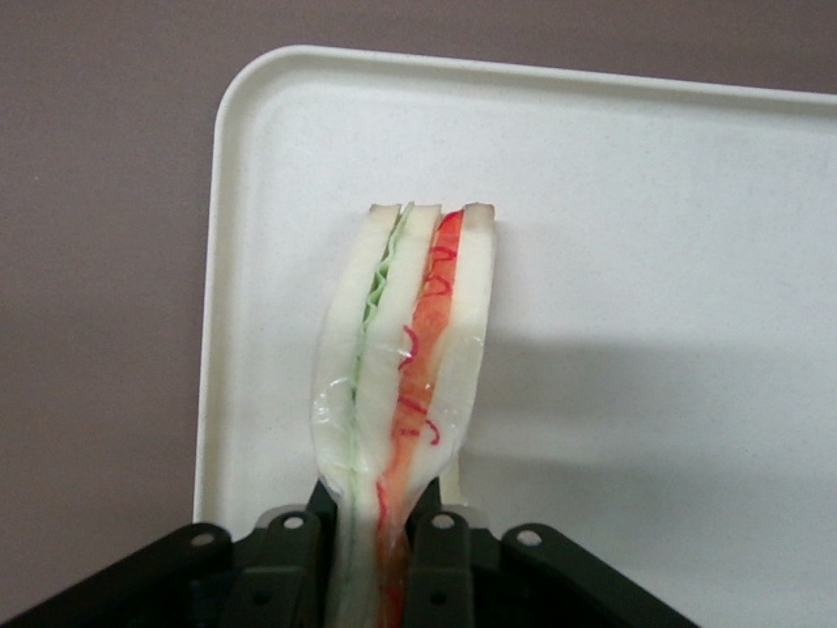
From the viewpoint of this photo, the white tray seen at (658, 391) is 202 millimetres away.
